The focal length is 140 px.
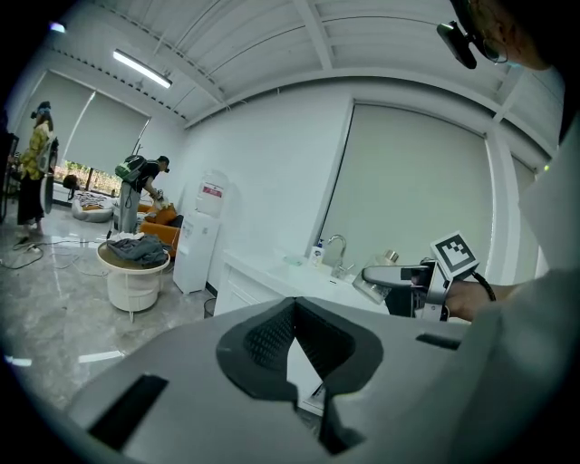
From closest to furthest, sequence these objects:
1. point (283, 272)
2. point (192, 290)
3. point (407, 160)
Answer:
point (283, 272) < point (407, 160) < point (192, 290)

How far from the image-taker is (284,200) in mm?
1120

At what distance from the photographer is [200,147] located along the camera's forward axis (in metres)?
2.07

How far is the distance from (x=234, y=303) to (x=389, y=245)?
3.526 feet

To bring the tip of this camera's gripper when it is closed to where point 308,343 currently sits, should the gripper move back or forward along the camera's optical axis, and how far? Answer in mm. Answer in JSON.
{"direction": "back", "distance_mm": 24}

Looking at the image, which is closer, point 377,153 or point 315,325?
point 315,325

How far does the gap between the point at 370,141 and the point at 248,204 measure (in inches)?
51.36

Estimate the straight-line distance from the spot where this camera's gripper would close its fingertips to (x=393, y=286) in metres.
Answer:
0.16

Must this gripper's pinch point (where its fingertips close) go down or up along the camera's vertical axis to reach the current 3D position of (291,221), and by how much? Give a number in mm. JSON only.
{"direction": "up", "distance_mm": 130}

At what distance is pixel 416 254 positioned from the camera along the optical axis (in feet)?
2.60

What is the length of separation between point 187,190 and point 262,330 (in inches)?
107.37

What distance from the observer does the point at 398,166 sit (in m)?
0.92

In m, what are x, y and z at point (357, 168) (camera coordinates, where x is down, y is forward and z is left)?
(-0.551, 1.061, -0.579)

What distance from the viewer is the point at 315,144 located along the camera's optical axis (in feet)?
3.51

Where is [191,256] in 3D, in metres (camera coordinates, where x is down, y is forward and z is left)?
(0.256, 1.186, 0.991)

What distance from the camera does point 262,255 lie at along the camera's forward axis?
878mm

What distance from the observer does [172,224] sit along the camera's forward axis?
189.7 cm

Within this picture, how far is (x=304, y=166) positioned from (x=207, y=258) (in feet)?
4.47

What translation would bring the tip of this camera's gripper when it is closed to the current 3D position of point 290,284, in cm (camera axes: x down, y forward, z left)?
(13.5, 36.1, 0.9)

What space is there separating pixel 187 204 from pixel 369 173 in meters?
2.52

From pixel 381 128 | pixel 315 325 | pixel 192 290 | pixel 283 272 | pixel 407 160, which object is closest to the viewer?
pixel 315 325

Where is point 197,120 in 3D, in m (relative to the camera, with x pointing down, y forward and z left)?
(-2.559, 2.281, 2.165)

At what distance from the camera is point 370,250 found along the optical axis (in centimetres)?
94.2

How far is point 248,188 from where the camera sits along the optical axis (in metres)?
1.32

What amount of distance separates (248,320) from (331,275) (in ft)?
2.80

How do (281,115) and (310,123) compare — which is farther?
(281,115)

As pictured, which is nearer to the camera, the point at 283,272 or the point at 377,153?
the point at 283,272
